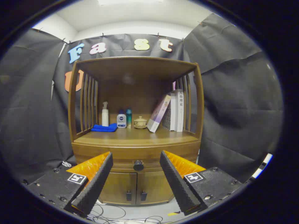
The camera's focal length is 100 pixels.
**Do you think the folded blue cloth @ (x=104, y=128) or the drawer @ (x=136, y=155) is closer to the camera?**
The drawer.

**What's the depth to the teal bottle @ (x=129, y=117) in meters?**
0.655 m.

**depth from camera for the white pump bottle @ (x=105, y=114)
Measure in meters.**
0.605 m.

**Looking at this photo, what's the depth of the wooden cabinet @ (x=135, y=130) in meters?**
0.571 m.

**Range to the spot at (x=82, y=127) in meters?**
0.400 m.

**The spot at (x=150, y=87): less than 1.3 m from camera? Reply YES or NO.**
YES.

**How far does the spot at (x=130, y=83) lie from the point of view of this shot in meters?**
0.684 m.

